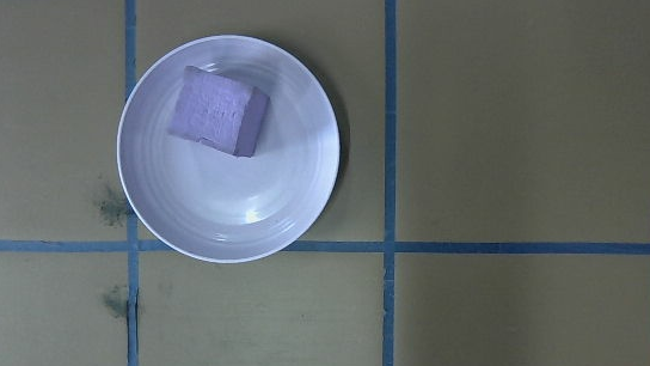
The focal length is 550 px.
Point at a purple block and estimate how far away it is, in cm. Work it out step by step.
Position in the image: (219, 109)
Opposite edges: (178, 99), (259, 126)
Size in pixels = √((259 - 178)² + (126 - 99)²) = 85 px
Physical size ≈ 7.1 cm
Depth = focal length × physical size / size in pixels = 550 × 7.1 / 85 = 45.9 cm
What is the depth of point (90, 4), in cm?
51.6
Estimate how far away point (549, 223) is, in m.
0.49
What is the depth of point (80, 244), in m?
0.52
